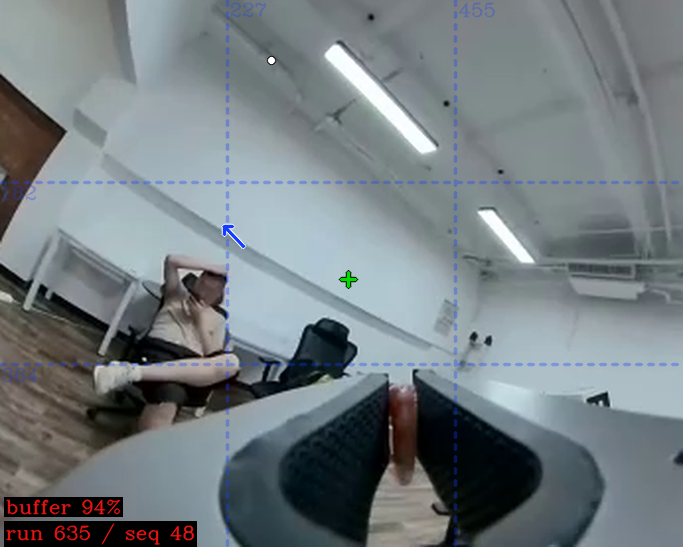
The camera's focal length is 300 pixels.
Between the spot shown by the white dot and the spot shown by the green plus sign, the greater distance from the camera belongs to the spot shown by the green plus sign.
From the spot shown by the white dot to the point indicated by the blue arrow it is 1.77 m.
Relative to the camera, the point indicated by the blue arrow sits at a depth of 3.03 m.
